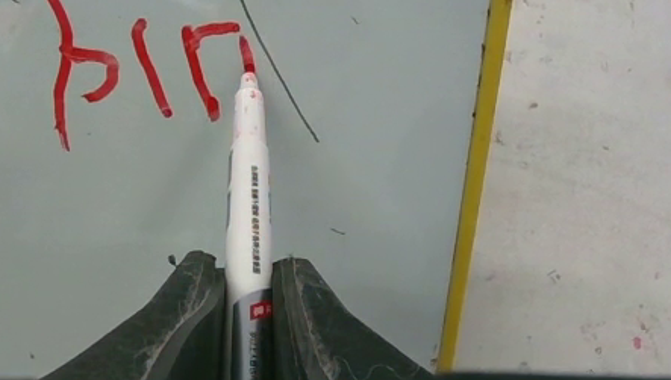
Report the depth value at the surface at x=111, y=68. Answer in mm. No need to be exact. Leave out the unit. Answer: 182
Report the depth value at the surface at x=97, y=277. Answer in mm. No need to be exact. Leave out the unit. Answer: 226
Report the depth value at the surface at x=626, y=311. Answer in mm. No need to be exact. Leave out the unit. Answer: 316
Report the depth value at the surface at x=547, y=52. Answer in mm. No need to be exact. Leave out the unit. Answer: 381
